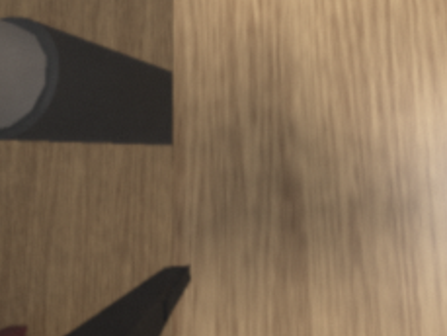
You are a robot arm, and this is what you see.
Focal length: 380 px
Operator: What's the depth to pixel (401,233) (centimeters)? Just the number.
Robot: 22
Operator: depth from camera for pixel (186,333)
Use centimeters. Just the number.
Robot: 28
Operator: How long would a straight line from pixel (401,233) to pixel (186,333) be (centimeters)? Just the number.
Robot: 15
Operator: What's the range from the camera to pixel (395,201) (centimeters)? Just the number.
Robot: 22
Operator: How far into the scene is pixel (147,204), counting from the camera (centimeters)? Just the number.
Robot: 141
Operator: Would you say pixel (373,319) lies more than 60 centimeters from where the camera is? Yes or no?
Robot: no
